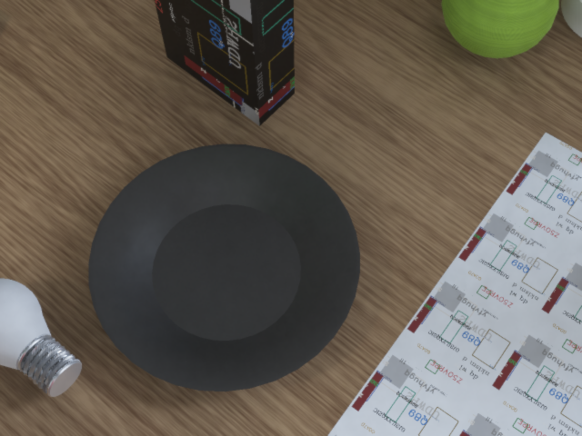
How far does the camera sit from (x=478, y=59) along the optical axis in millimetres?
616

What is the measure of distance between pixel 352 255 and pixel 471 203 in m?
0.10

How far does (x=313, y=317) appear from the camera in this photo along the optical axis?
1.686 ft

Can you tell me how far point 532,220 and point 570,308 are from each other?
6.3 cm

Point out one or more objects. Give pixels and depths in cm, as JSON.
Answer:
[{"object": "bulb", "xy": [33, 341], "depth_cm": 48.4}]

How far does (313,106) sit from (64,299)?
0.692 ft

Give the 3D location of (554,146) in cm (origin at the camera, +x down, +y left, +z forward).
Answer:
(-4.8, -17.7, 58.2)

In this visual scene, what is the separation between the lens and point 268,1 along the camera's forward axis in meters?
0.50

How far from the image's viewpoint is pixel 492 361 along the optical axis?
51.4 cm

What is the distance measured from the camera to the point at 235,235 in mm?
549

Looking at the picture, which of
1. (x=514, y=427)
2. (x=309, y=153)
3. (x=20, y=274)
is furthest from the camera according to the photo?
(x=309, y=153)

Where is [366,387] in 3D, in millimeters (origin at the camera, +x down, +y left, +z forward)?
(99, -44, 507)

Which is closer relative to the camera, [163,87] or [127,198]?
[127,198]

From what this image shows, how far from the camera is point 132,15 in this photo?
2.092 feet

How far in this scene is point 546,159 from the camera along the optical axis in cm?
57.7

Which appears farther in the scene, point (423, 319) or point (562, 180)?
point (562, 180)

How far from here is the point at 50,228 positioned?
557 millimetres

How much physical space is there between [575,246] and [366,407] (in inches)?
6.69
